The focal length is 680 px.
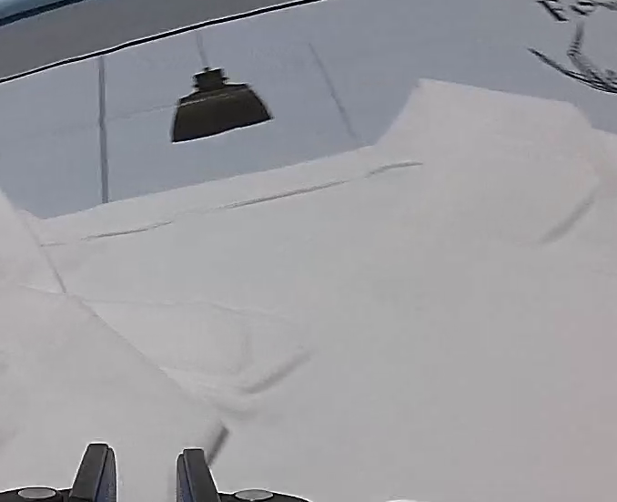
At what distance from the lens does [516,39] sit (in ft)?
1.340

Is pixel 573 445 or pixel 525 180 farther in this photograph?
pixel 525 180

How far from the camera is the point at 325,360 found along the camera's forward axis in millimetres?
278

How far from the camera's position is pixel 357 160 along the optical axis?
1.151 ft

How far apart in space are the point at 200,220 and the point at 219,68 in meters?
0.129

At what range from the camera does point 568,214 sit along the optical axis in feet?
1.034

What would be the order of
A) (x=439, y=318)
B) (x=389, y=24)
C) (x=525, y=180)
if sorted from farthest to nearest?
(x=389, y=24), (x=525, y=180), (x=439, y=318)

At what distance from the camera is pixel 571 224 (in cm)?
31.1

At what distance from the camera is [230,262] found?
1.034 ft

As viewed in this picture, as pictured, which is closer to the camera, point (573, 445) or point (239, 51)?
point (573, 445)

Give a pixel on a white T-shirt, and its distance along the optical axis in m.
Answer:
(472, 377), 0.267 m

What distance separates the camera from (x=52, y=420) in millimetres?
267

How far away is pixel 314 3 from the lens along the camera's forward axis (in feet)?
1.493

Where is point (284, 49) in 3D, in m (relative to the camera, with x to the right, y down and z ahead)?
(-0.012, -0.128, 0.423)

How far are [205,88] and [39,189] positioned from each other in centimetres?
11.8

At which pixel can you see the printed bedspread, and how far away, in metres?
(245, 58), 0.420 metres

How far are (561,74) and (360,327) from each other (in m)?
0.214

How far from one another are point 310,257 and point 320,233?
14 millimetres

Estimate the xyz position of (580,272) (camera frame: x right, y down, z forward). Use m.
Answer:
(0.125, 0.008, 0.294)
